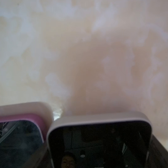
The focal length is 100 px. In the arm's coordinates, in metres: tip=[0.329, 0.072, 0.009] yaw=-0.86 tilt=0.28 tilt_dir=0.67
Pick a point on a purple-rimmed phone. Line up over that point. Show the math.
Purple-rimmed phone: pixel (0, 139)
Where the gripper would land: (98, 132)
Gap right in the image ~ -0.081 m
Gap up in the image ~ 0.002 m
Image right, in the arm's axes = (cos(yaw), sin(yaw)) = (cos(-0.86), sin(-0.86)) = (0.652, -0.758)
Image up, in the arm's axes = (-sin(yaw), cos(yaw)) = (0.758, 0.652)
Move = gap right * image right + gap up * image up = -0.081 * (0.652, -0.758) + 0.002 * (0.758, 0.652) = (-0.051, 0.063) m
New position = tip + move = (0.329, 0.072) + (-0.051, 0.063) = (0.278, 0.135) m
Length of the move = sqrt((-0.051)**2 + 0.063**2) = 0.081 m
Lined up to begin with (within 0.02 m)? 0.081 >= 0.02, so no
